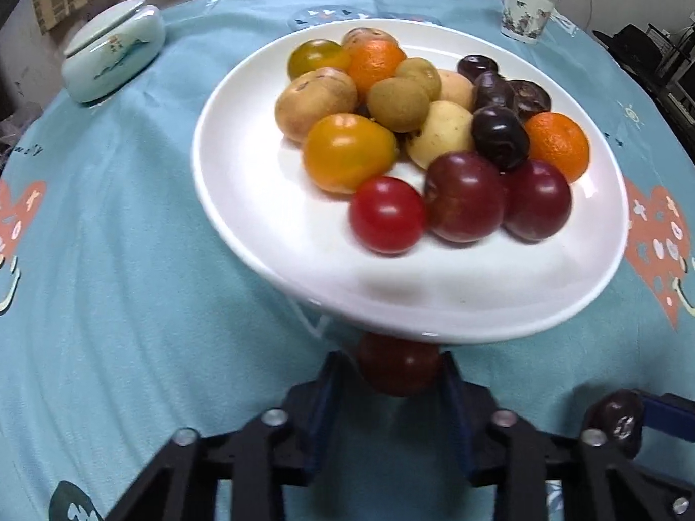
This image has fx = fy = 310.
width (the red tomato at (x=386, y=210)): 3.1 cm.
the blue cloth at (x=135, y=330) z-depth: 11.2 cm.
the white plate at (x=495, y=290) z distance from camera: 13.5 cm.
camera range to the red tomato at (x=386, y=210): 11.6 cm.
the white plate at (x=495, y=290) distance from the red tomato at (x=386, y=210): 6.1 cm.
